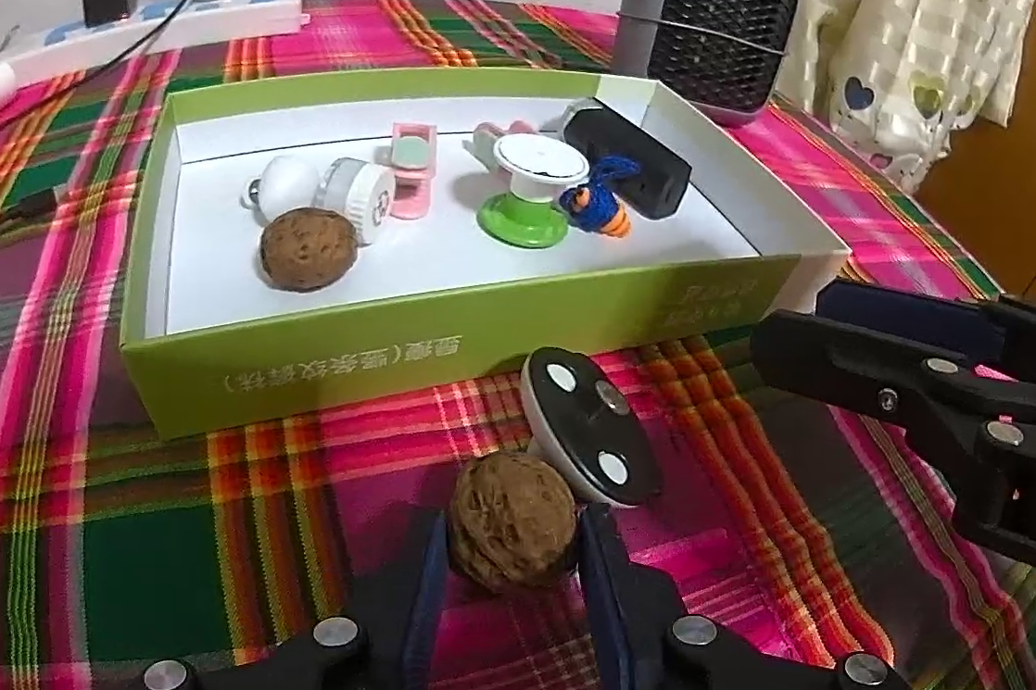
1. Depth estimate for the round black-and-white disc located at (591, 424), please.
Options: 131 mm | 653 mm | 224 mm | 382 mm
131 mm
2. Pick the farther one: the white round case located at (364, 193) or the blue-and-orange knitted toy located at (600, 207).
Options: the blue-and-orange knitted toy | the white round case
the blue-and-orange knitted toy
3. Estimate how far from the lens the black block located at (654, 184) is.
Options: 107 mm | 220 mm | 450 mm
220 mm
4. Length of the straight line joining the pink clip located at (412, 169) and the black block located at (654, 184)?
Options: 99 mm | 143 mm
99 mm
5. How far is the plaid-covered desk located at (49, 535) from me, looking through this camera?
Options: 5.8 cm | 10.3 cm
10.3 cm
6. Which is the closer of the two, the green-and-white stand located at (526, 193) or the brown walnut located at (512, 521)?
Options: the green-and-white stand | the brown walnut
the brown walnut
